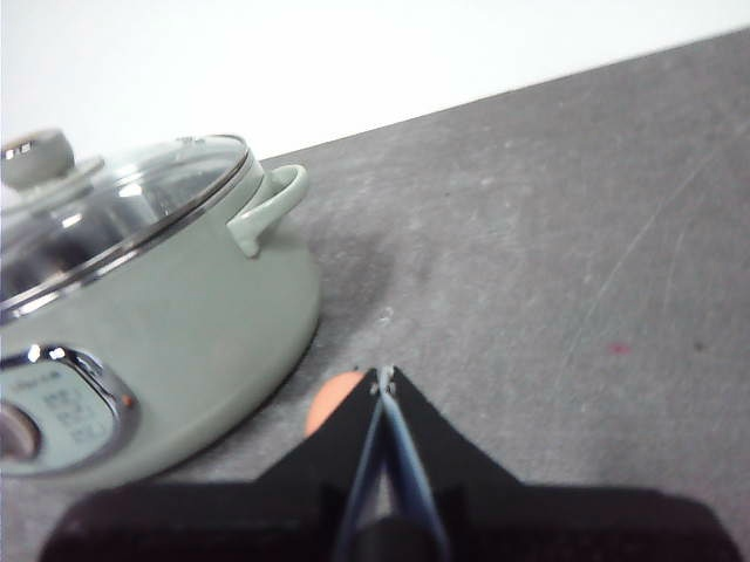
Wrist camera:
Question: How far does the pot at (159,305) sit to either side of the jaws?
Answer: Left 0.116 m

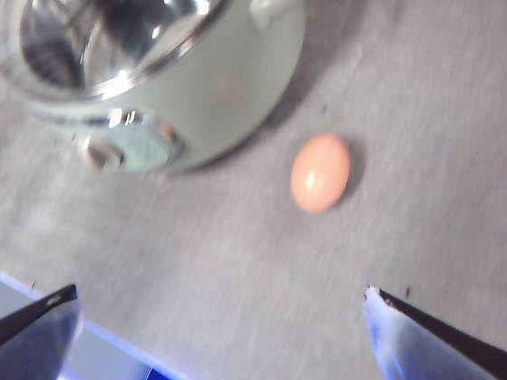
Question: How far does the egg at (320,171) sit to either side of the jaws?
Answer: Right 0.073 m

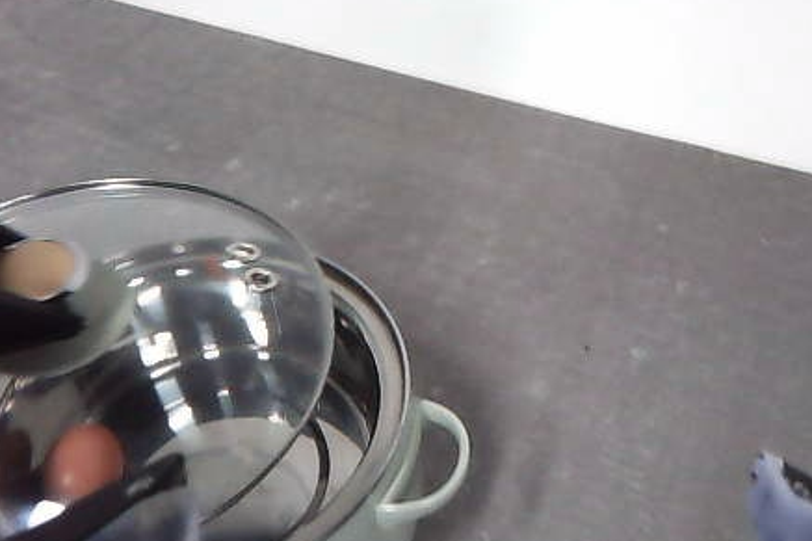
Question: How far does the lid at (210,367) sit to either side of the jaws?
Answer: Left 0.172 m

